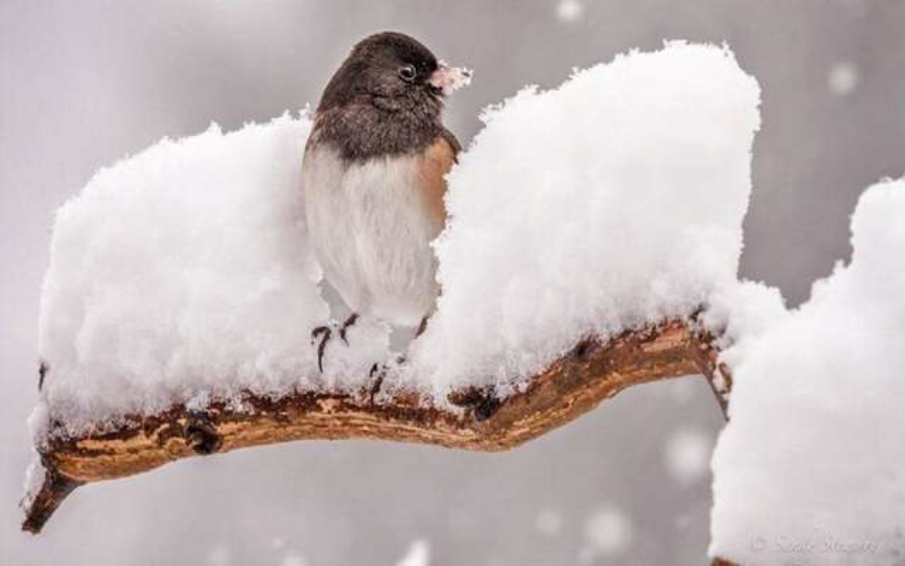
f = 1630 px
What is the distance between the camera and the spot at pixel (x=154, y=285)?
64 cm
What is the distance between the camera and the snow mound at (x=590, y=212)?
55 cm
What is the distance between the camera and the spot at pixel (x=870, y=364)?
48 cm
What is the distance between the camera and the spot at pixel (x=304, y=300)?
66 cm
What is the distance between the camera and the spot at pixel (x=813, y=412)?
48 cm
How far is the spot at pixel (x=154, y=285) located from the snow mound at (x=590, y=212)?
19 cm
